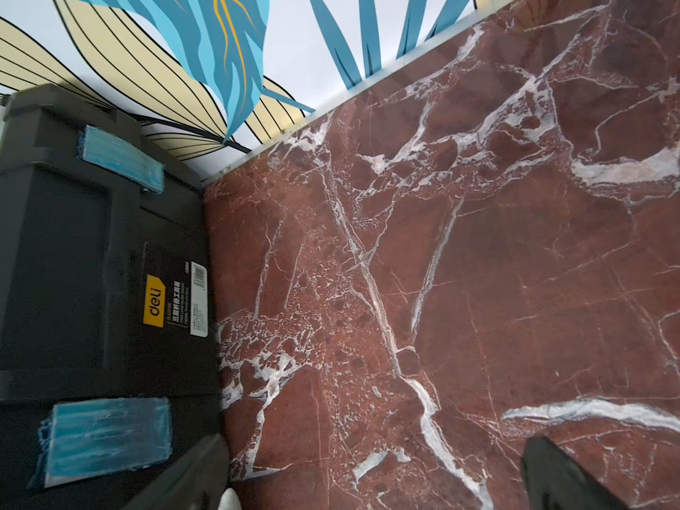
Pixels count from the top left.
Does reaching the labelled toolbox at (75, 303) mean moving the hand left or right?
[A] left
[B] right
[A] left
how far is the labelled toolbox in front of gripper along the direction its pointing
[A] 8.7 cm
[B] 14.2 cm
[B] 14.2 cm
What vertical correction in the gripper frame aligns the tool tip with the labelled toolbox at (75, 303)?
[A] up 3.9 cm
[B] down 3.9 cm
[B] down 3.9 cm
